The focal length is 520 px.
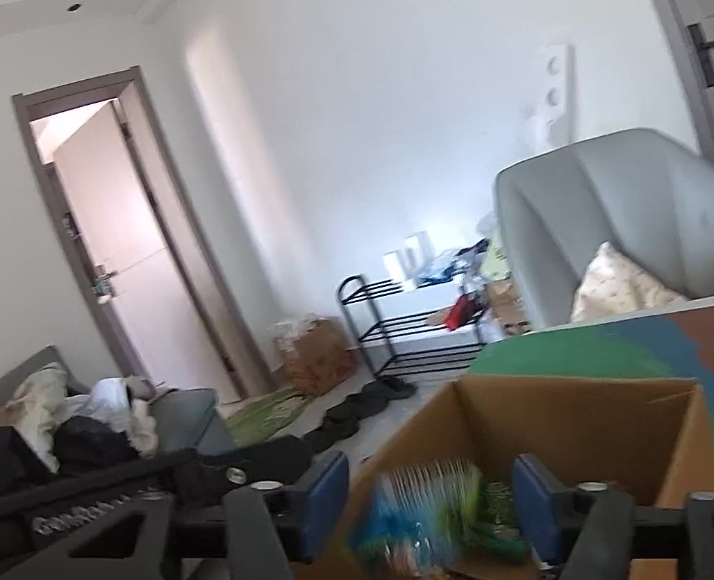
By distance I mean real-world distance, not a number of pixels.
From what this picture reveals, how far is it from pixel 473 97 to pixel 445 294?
83.5 cm

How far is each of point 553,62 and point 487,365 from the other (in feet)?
5.01

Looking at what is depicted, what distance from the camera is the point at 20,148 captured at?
6.536 ft

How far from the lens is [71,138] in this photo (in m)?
2.80

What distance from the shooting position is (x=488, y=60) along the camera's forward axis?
70.90 inches

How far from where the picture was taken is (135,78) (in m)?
2.56

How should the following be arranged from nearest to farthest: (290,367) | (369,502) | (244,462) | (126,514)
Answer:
(126,514) < (244,462) < (369,502) < (290,367)

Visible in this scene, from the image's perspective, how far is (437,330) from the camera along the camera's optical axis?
230.6 cm

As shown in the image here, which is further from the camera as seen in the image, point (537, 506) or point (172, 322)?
point (172, 322)

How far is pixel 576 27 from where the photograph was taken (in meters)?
1.57

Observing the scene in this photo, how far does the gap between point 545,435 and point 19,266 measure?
2.30 meters

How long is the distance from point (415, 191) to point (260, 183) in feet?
2.93

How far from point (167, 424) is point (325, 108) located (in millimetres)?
1506

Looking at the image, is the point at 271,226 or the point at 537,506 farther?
the point at 271,226

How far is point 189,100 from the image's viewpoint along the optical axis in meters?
2.66

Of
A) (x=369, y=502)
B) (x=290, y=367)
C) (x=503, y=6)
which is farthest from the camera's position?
(x=290, y=367)

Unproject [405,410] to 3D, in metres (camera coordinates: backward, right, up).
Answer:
(-2.099, 0.198, -0.495)

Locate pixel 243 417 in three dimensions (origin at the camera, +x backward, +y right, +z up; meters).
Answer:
(-2.700, -0.623, -0.670)

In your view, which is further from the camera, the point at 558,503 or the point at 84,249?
the point at 84,249

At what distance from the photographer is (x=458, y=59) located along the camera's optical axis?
1861mm

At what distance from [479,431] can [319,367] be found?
231.3 cm

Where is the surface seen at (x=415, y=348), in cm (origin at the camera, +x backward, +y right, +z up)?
(-249.4, 28.3, -28.1)

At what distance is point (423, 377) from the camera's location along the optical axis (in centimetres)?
229.4
